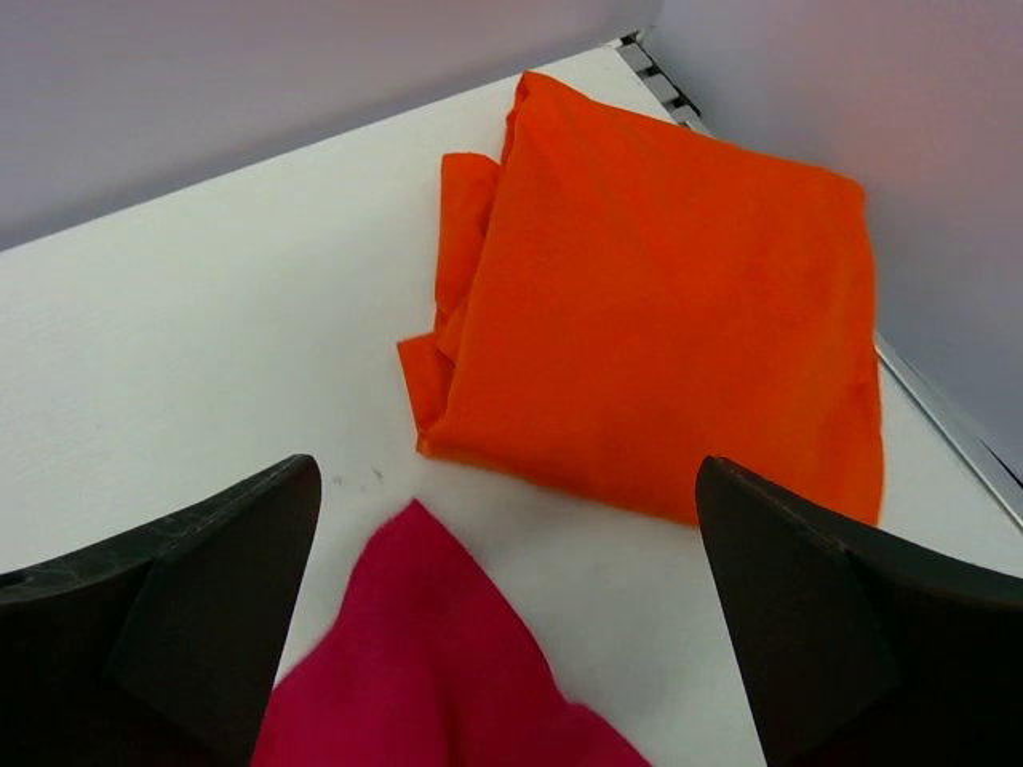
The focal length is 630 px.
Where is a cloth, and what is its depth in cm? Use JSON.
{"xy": [656, 286], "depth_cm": 29.4}
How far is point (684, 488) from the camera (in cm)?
26.0
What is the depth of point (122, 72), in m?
0.248
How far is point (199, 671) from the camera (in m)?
0.093
